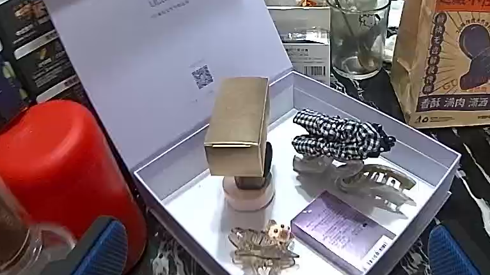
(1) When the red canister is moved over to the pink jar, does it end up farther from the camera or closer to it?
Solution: farther
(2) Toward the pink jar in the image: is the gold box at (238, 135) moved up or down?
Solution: down
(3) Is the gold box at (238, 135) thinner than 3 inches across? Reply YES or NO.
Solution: YES
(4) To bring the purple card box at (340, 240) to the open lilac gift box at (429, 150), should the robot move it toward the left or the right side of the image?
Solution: right
